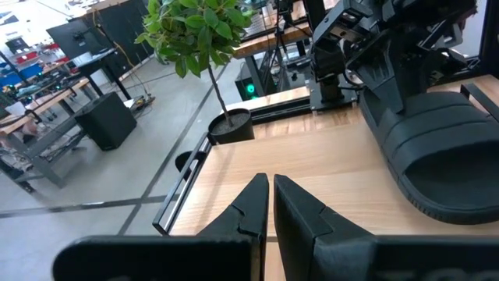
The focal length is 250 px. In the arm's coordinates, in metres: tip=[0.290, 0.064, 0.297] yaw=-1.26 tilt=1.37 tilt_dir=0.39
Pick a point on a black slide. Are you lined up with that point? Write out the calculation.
Black slide: at (437, 140)
Going straight down, the gripper lands: below the picture
Error right in the picture ≈ 0.137 m
Error up in the picture ≈ 0.120 m
Picture right, in the arm's axes = (cos(yaw), sin(yaw)) = (cos(-1.26), sin(-1.26)) = (0.306, -0.952)
Picture up, in the arm's axes = (-sin(yaw), cos(yaw)) = (0.952, 0.306)
Move = error right × picture right + error up × picture up = 0.137 × (0.306, -0.952) + 0.120 × (0.952, 0.306) = (0.156, -0.094) m
Goal = tip + move = (0.290, 0.064) + (0.156, -0.094) = (0.446, -0.030) m
Distance to move = √(0.156² + (-0.094)²) = 0.182 m
Lined up (within 0.02 m)? 0.182 ≥ 0.02, so no
